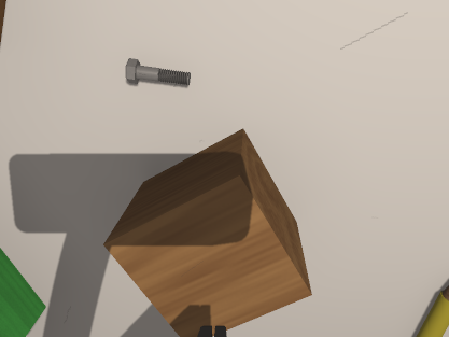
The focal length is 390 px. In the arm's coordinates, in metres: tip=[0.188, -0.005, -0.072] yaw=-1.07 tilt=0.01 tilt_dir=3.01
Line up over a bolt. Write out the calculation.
Bolt: pixel (154, 73)
Spot straight below the gripper: (220, 283)
Offset right in the image ≈ -0.025 m
Offset up in the image ≈ 0.060 m
Image right, in the arm's axes = (cos(yaw), sin(yaw)) = (cos(-1.07), sin(-1.07)) = (0.480, -0.877)
Image up, in the arm's axes = (-sin(yaw), cos(yaw)) = (0.877, 0.480)
Move = offset right · image right + offset up · image up = -0.025 · (0.480, -0.877) + 0.060 · (0.877, 0.480) = (0.041, 0.051) m
New position = tip + move = (0.188, -0.005) + (0.041, 0.051) = (0.229, 0.046) m
Distance to move = √(0.041² + 0.051²) = 0.065 m
Lined up before the move (within 0.02 m)? 0.065 ≥ 0.02, so no
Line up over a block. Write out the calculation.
Block: pixel (212, 240)
Spot straight below the gripper: (220, 283)
Offset right in the image ≈ -0.001 m
Offset up in the image ≈ 0.017 m
Image right, in the arm's axes = (cos(yaw), sin(yaw)) = (cos(-1.07), sin(-1.07)) = (0.480, -0.877)
Image up, in the arm's axes = (-sin(yaw), cos(yaw)) = (0.877, 0.480)
Move = offset right · image right + offset up · image up = -0.001 · (0.480, -0.877) + 0.017 · (0.877, 0.480) = (0.014, 0.009) m
New position = tip + move = (0.188, -0.005) + (0.014, 0.009) = (0.202, 0.004) m
Distance to move = √(0.014² + 0.009²) = 0.017 m
Lined up before the move (within 0.02 m)? 0.017 < 0.02, so yes
